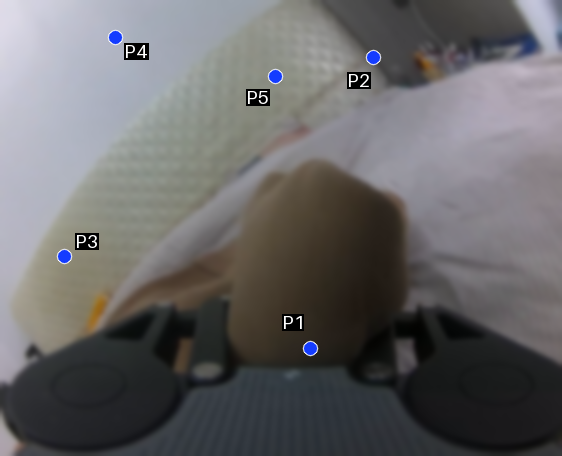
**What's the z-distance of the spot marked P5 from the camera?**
31.9 in

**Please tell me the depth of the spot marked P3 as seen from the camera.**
32.2 in

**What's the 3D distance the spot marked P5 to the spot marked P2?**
14.3 in

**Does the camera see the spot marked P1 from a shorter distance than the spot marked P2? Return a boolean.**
true

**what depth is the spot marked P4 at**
31.2 in

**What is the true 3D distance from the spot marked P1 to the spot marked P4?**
47.9 in

